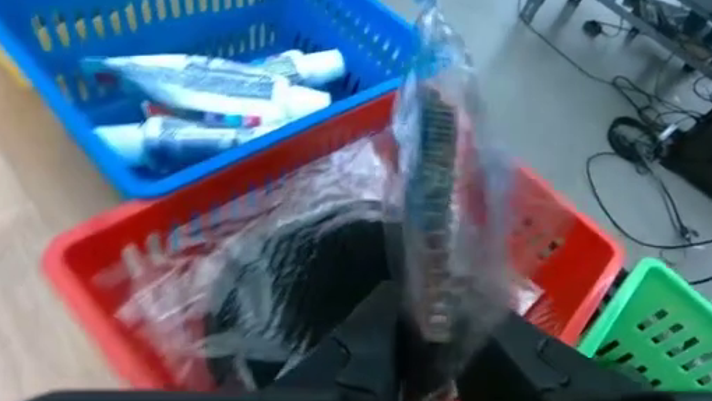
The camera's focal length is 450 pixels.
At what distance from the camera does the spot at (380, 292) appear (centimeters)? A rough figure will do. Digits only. 10
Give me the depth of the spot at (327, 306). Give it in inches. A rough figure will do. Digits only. 5
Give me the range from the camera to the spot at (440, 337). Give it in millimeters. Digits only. 79
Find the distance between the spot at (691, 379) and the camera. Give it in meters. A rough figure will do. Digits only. 0.15
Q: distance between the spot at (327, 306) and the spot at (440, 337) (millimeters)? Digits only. 52
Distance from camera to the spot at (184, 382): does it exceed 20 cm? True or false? false
